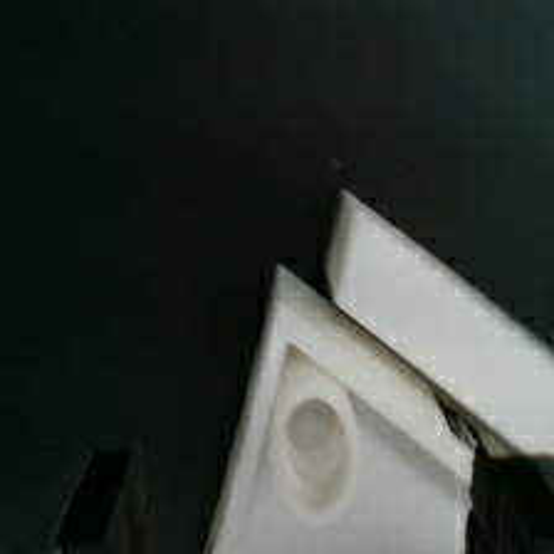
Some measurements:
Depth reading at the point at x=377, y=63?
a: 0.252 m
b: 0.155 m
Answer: b: 0.155 m
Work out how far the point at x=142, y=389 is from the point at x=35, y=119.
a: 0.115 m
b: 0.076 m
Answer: b: 0.076 m
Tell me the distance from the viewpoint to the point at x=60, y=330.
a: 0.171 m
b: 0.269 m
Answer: a: 0.171 m
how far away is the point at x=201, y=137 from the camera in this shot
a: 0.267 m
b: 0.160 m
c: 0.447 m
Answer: b: 0.160 m
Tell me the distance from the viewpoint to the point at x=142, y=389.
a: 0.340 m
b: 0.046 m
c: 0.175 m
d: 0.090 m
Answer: c: 0.175 m
